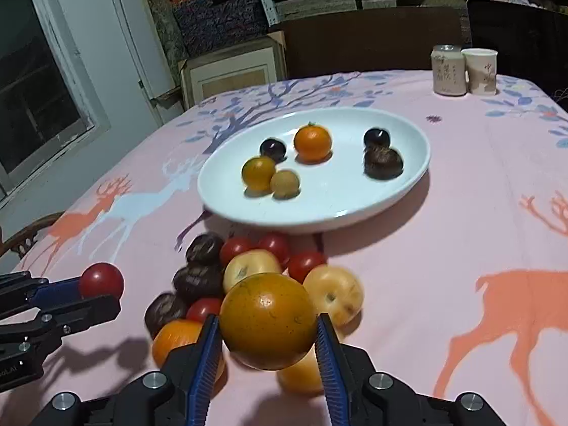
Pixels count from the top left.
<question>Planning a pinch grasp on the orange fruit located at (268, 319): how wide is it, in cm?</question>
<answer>around 3.7 cm</answer>
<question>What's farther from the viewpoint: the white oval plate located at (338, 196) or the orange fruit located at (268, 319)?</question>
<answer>the white oval plate</answer>
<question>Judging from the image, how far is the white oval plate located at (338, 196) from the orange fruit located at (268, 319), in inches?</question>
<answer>around 8.5 in</answer>
